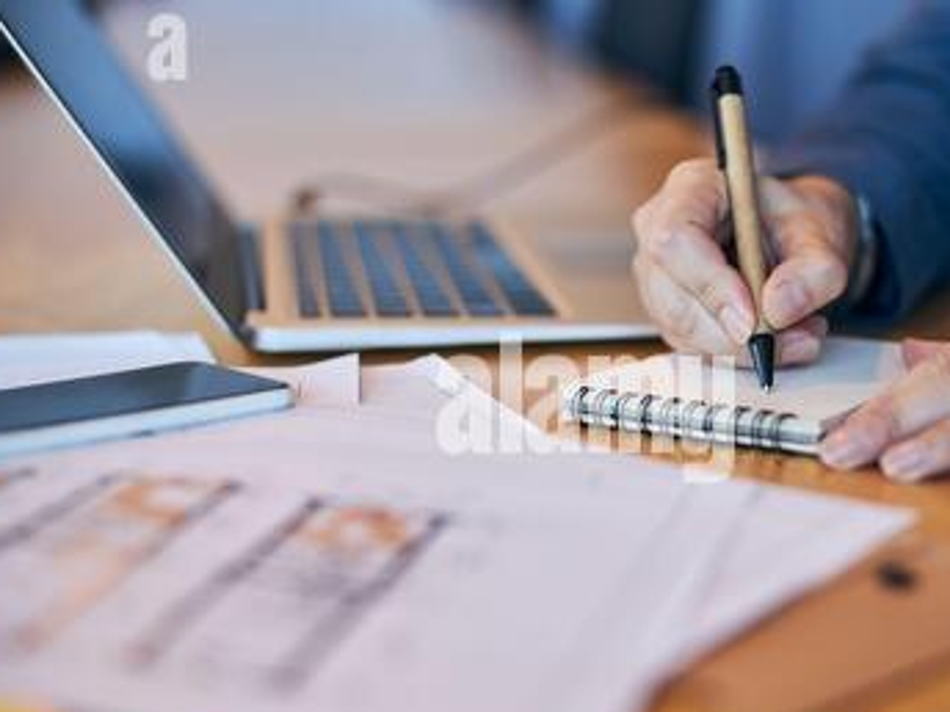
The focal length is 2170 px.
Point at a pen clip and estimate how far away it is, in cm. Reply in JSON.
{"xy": [719, 131], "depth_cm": 91.6}
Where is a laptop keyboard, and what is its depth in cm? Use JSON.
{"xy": [407, 271], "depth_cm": 107.2}
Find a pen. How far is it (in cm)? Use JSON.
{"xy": [744, 211], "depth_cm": 89.7}
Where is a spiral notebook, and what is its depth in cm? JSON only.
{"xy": [738, 396], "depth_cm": 84.6}
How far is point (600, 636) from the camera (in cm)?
64.9
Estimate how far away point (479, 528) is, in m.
0.711
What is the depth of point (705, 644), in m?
0.655
